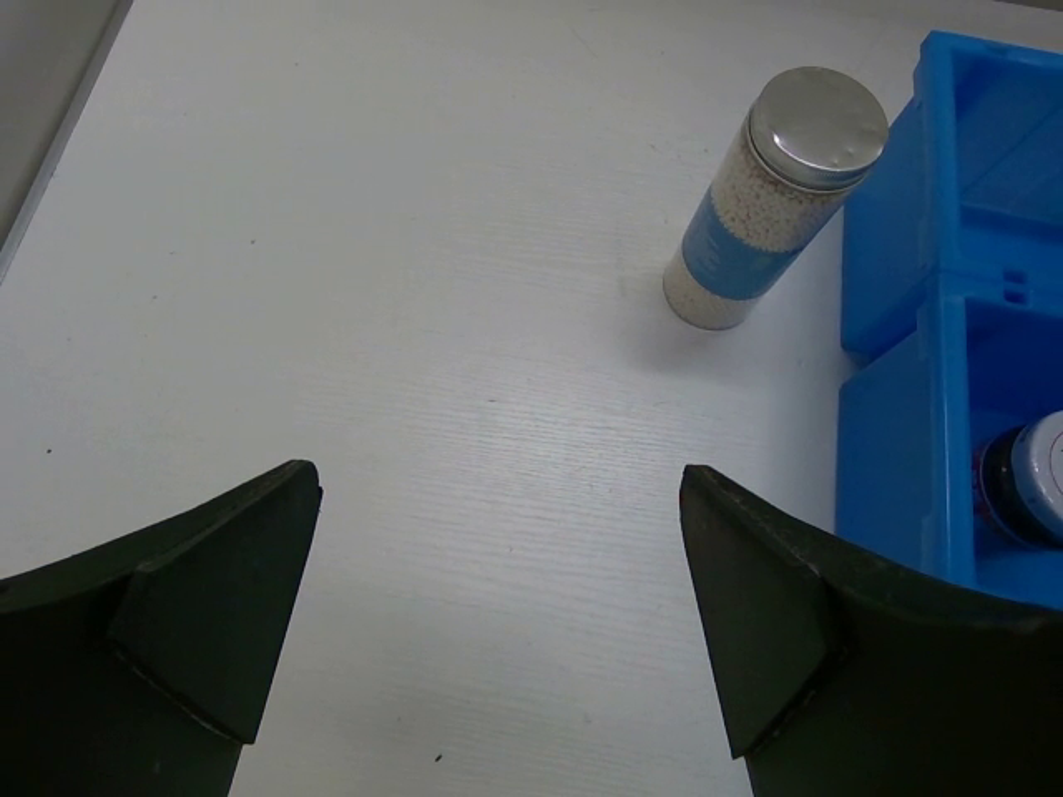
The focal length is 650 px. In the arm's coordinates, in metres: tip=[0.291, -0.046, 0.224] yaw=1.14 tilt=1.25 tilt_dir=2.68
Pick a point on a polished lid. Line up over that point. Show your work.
Polished lid: pixel (818, 125)
Where the gripper would land: (472, 579)
Gap right in the picture ≈ 0.136 m
Gap up in the picture ≈ 0.170 m
Picture right, in the arm's axes = (cos(yaw), sin(yaw)) = (cos(1.14), sin(1.14)) = (0.418, 0.909)
Picture up, in the arm's axes = (-sin(yaw), cos(yaw)) = (-0.909, 0.418)
Move = gap right · picture right + gap up · picture up = 0.136 · (0.418, 0.909) + 0.170 · (-0.909, 0.418) = (-0.098, 0.195) m
Goal = tip + move = (0.291, -0.046) + (-0.098, 0.195) = (0.193, 0.149) m
Length of the move = √((-0.098)² + 0.195²) = 0.218 m
Lined up before the move (within 0.02 m)? 0.218 ≥ 0.02, so no
